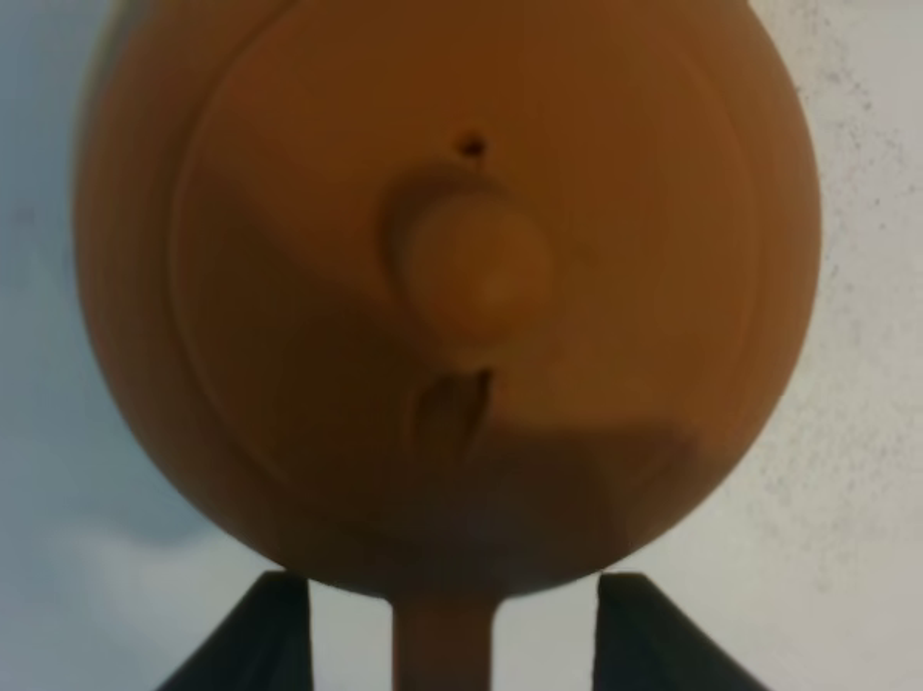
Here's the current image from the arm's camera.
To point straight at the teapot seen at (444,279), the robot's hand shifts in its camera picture up.
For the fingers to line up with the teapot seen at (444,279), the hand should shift 3 mm left.
